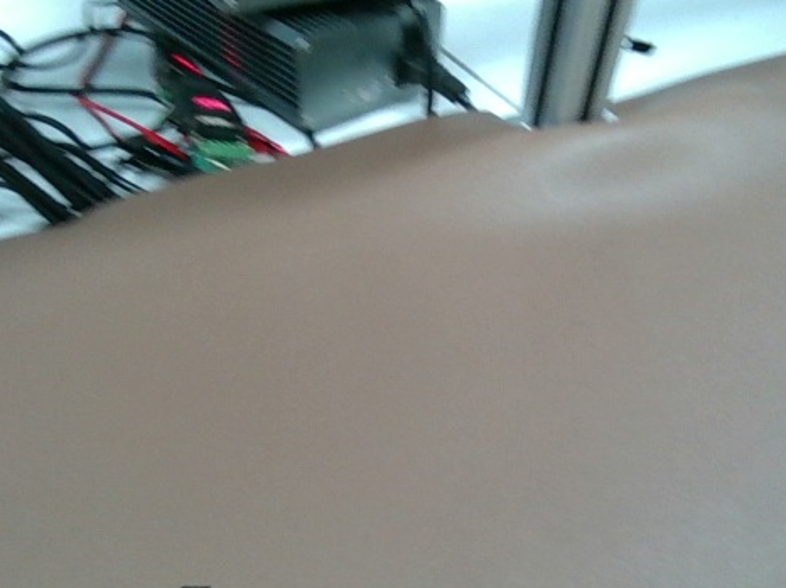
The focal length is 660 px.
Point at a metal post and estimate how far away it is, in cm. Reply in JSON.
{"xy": [579, 51], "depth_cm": 36.3}
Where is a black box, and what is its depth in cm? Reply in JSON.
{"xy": [294, 44], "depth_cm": 37.2}
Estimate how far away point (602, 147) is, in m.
0.385
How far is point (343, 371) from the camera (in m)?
0.269
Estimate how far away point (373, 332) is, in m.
0.285
